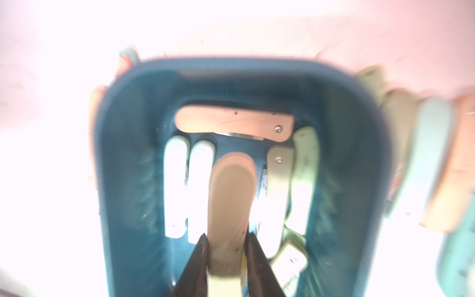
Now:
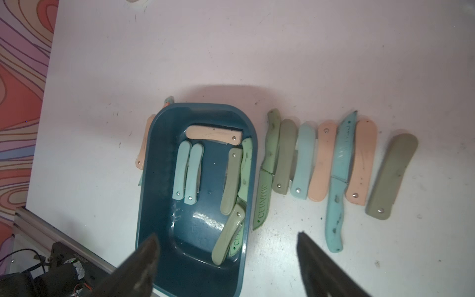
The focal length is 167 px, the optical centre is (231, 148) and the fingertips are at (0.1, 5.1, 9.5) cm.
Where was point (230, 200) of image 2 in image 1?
[274, 237]
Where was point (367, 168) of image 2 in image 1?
out of view
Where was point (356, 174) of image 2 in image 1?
out of view
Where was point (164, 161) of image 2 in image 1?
[141, 182]
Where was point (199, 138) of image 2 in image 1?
[203, 131]
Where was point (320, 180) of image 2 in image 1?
[452, 200]
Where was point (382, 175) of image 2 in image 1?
out of view
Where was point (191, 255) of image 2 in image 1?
out of view
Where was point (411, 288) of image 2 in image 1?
out of view
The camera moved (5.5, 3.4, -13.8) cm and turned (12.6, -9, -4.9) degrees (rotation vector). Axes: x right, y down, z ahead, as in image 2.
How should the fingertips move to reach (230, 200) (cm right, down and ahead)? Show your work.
Match in image 1: (274, 237)
Lens distortion: small
With the camera's turn undone = (274, 237) rotated by (-12.6, 9, 4.9) degrees = (302, 305)
Parallax in y = 305 − 200 = 105 px
Pixels from centre = 305 − 148 = 157 px
Depth = (focal length × move down − pixels from centre × move ahead) / parallax = (167 × 3.4 − 157 × (-13.8)) / 105 = (567.8 − (-2166.6)) / 105 = 2734.4 / 105 = 26.0 cm
Right of the camera ≈ -0.2 cm
Down from the camera ≈ 7.6 cm
From the fingertips = (right, down, depth) − fingertips = (-0.2, 7.6, 26.0) − (0.1, 5.1, 9.5) = (-0.3, 2.5, 16.5) cm
Between the fingers? no
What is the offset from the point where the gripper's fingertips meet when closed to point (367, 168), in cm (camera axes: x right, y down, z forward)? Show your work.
Match in image 1: out of view, so can't triangulate
Estimated depth ≈ 20.6 cm
Right of the camera ≈ 16.8 cm
Down from the camera ≈ 2.3 cm
From the fingertips = (right, down, depth) − fingertips = (16.8, 2.3, 20.6) − (0.1, 5.1, 9.5) = (16.7, -2.8, 11.1) cm
Between the fingers? no
